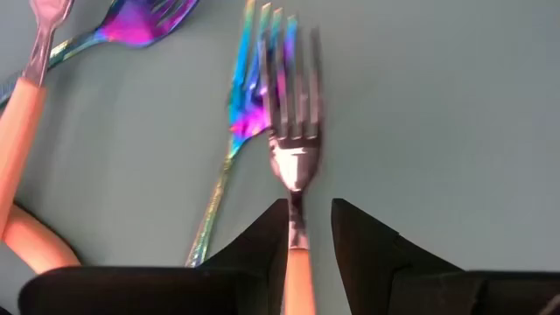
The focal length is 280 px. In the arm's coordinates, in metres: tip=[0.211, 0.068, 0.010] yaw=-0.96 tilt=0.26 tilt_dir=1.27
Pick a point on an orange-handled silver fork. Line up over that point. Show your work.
Orange-handled silver fork: pixel (294, 135)
Where the gripper would land: (313, 192)
Gap right in the picture ≈ -0.009 m
Gap up in the picture ≈ 0.028 m
Picture right, in the arm's axes = (cos(yaw), sin(yaw)) = (cos(-0.96), sin(-0.96)) = (0.574, -0.819)
Picture up, in the arm's axes = (-sin(yaw), cos(yaw)) = (0.819, 0.574)
Move = gap right × picture right + gap up × picture up = -0.009 × (0.574, -0.819) + 0.028 × (0.819, 0.574) = (0.018, 0.023) m
Goal = tip + move = (0.211, 0.068) + (0.018, 0.023) = (0.229, 0.091) m
Distance to move = √(0.018² + 0.023²) = 0.029 m
Lined up before the move (within 0.02 m)? 0.029 ≥ 0.02, so no
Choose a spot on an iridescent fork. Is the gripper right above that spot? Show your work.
Iridescent fork: pixel (141, 21)
Where the gripper would land: (313, 192)
Gap right in the picture ≈ -0.079 m
Gap up in the picture ≈ 0.080 m
Picture right, in the arm's axes = (cos(yaw), sin(yaw)) = (cos(-0.96), sin(-0.96)) = (0.574, -0.819)
Picture up, in the arm's axes = (-sin(yaw), cos(yaw)) = (0.819, 0.574)
Move = gap right × picture right + gap up × picture up = -0.079 × (0.574, -0.819) + 0.080 × (0.819, 0.574) = (0.020, 0.111) m
Goal = tip + move = (0.211, 0.068) + (0.020, 0.111) = (0.231, 0.179) m
Distance to move = √(0.020² + 0.111²) = 0.113 m
Lined up (within 0.02 m)? 0.113 ≥ 0.02, so no
